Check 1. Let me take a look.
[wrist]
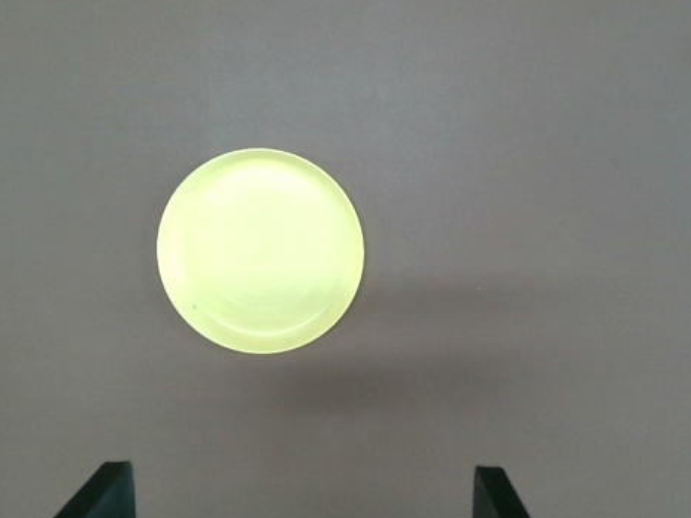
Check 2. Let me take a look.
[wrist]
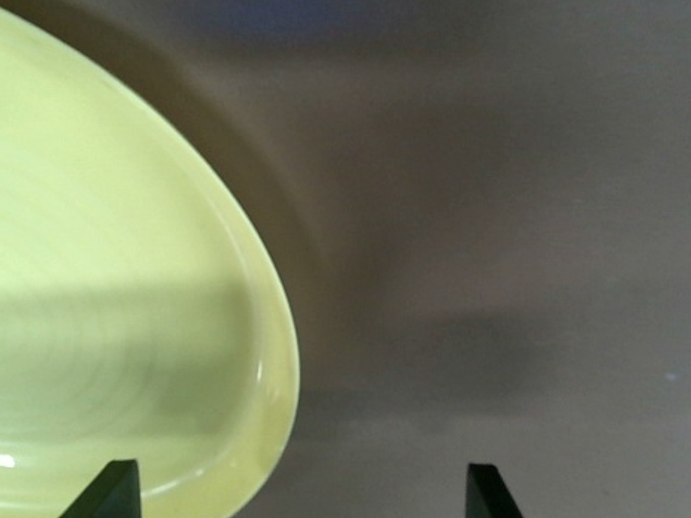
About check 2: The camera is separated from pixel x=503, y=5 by 12 centimeters.
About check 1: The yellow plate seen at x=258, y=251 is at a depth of 54 centimeters.
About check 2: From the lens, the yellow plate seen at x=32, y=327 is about 16 centimeters away.
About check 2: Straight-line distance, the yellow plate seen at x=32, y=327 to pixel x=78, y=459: 5 centimeters.
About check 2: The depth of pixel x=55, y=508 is 20 centimeters.
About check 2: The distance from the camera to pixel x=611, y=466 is 19 centimeters.
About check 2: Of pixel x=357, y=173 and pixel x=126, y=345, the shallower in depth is pixel x=357, y=173.
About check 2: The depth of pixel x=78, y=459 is 19 centimeters.
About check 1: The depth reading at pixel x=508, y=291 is 54 centimeters.
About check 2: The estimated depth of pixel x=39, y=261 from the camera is 15 centimeters.
